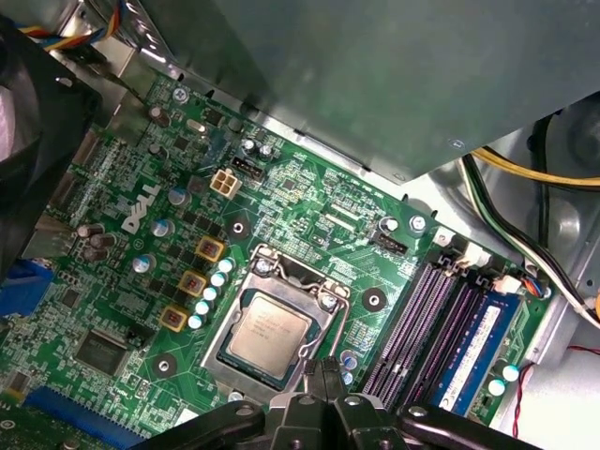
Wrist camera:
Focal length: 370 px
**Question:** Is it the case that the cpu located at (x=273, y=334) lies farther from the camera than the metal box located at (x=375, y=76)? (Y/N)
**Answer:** Y.

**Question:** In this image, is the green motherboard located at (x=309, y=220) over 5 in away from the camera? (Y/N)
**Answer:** Y.

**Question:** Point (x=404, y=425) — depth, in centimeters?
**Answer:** Its depth is about 10.0 cm.

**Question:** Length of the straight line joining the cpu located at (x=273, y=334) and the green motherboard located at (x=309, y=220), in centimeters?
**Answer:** It's about 5.7 cm.

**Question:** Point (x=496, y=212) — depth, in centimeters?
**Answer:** I'd say 17.8 cm.

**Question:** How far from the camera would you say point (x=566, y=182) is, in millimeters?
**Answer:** The depth is 143 mm.

